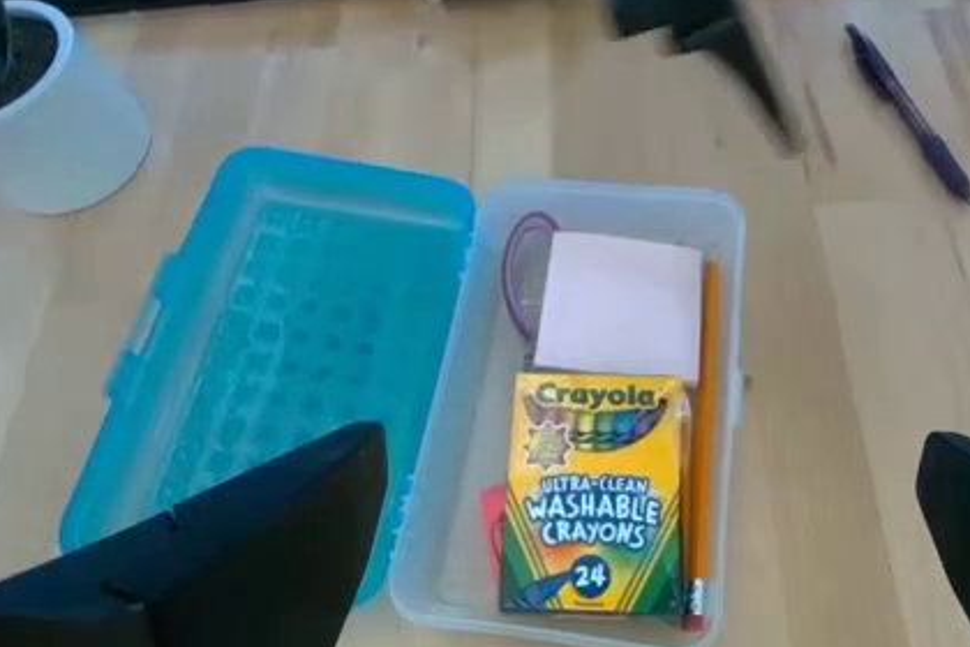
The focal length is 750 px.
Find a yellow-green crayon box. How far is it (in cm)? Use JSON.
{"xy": [597, 447], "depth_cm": 30.4}
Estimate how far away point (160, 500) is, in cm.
33.5
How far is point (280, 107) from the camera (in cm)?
46.3
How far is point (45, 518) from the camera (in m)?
0.352
